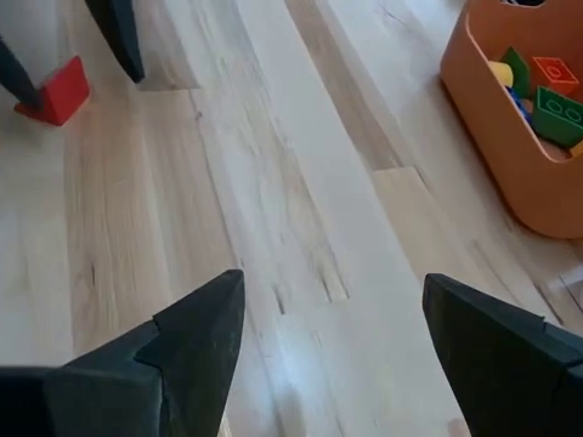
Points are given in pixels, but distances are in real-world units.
The straight-line distance between point (439,283) and point (46,157) is 0.213 m.
The straight-line distance between point (260,245) and point (578,234) is 0.203 m.
The straight-line distance between point (75,172) and point (236,149) is 0.090 m.
Comparing how far point (75,172) and point (151,102) are from the camera, the farther is point (151,102).
Of point (439,283) and point (260,245), the one with the larger depth is point (260,245).
